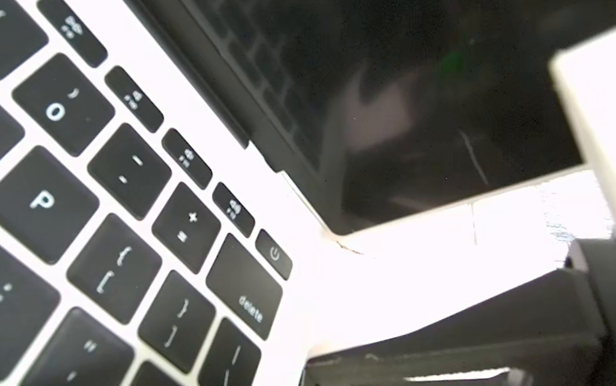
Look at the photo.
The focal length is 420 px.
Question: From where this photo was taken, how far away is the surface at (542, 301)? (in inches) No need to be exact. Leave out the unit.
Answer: 5

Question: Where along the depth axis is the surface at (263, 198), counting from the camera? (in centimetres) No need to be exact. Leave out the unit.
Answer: 13

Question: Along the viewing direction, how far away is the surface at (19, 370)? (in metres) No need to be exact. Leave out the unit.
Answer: 0.07

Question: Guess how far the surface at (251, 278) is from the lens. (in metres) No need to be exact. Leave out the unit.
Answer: 0.12

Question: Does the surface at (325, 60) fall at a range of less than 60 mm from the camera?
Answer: Nope.

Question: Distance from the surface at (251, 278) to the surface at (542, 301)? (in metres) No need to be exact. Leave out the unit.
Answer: 0.08

